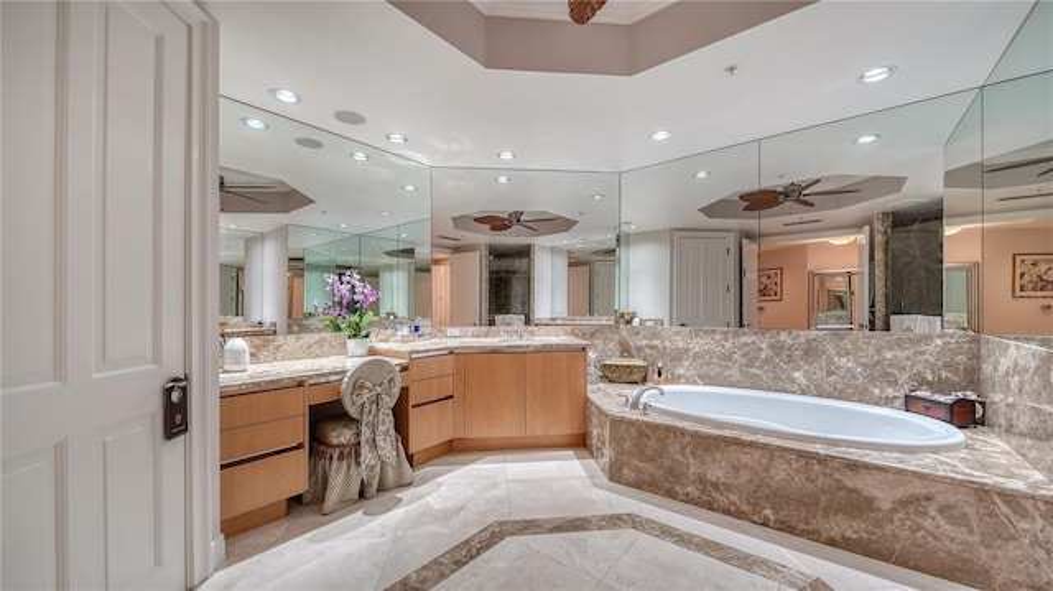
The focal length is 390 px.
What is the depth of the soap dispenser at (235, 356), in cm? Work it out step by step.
Endpoints: (236, 336), (236, 371)
Actual size ~ 20.2 cm
Apparent size = 371 - 336 = 35 px
Distance = focal length * actual size / apparent size = 390 * 20.2 / 35 = 225.1 cm
